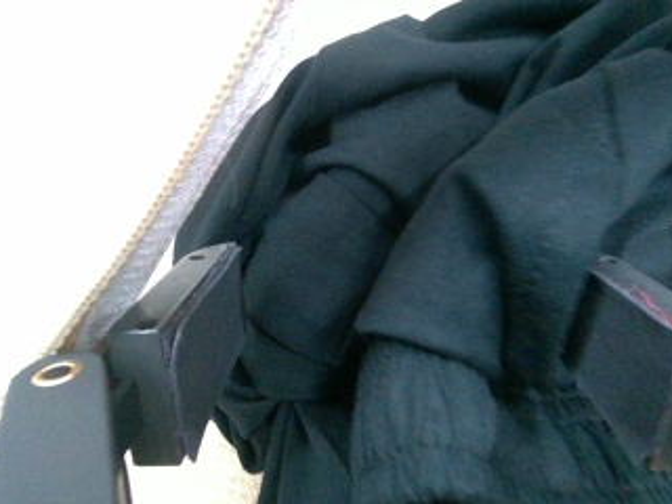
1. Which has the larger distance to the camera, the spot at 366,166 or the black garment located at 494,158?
spot at 366,166
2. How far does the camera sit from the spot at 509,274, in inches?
3.1
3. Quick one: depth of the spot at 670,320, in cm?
6.4
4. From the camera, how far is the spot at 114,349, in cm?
6.4
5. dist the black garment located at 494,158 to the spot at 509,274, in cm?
2.0
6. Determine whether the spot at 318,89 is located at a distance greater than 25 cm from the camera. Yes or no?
No
